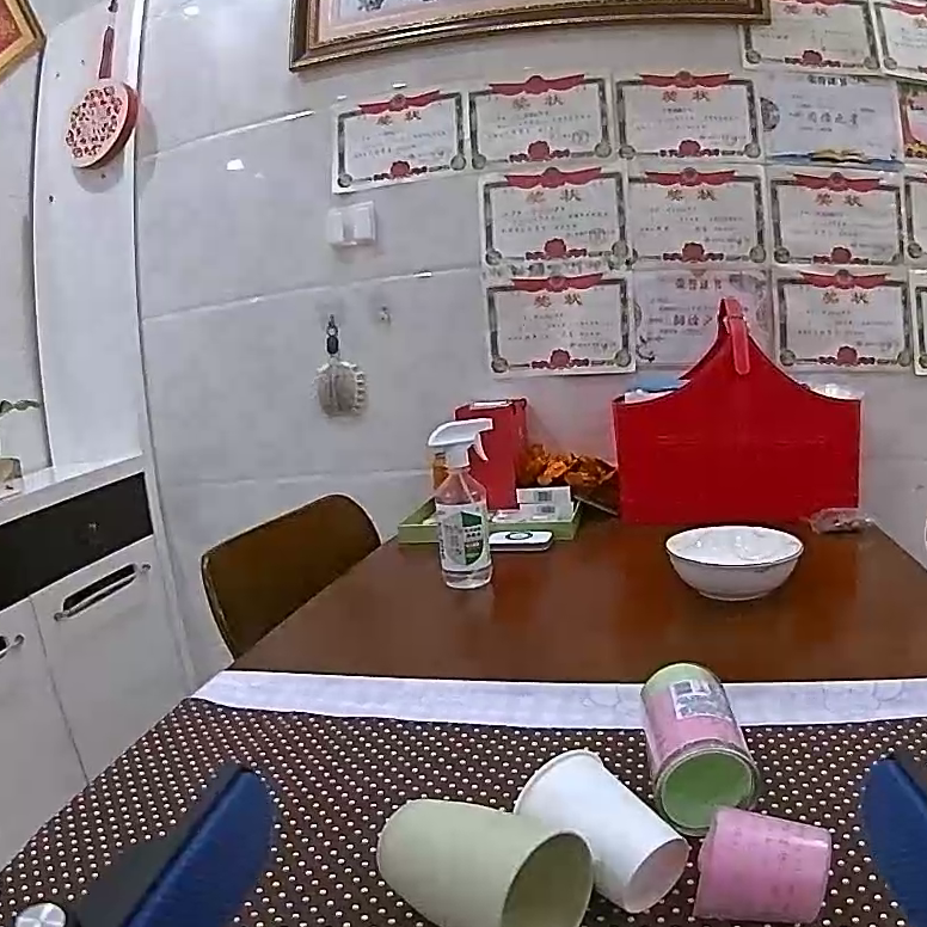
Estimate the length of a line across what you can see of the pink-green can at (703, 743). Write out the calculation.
Real span ≈ 6.4 cm
Edges: (649, 763), (741, 730)
Span in the image = sqrt((741 - 649)^2 + (763 - 730)^2) = 98 px
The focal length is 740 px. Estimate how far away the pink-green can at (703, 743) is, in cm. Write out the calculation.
Depth = focal length * real span / span in the image = 740 * 6.4 / 98 = 48.3 cm
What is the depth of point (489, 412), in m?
1.301
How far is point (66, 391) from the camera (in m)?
1.500
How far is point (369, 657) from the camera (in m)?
0.765
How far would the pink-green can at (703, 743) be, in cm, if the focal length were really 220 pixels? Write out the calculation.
Depth = focal length * real span / span in the image = 220 * 6.4 / 98 = 14.4 cm
